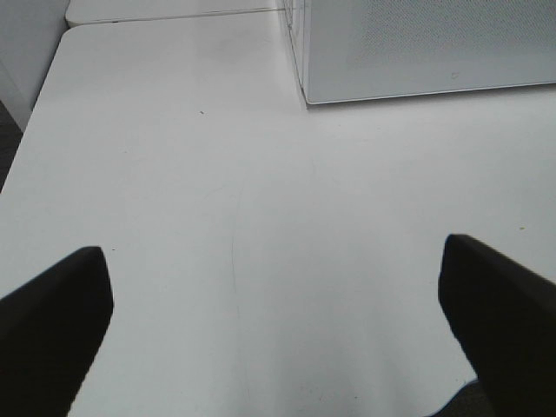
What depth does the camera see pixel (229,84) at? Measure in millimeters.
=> 574 mm
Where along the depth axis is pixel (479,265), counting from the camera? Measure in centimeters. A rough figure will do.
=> 10 cm
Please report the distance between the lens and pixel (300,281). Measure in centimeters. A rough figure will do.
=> 39 cm
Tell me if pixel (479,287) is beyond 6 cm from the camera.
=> Yes
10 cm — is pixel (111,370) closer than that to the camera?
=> No
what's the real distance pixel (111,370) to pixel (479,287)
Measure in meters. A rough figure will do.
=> 0.32 m
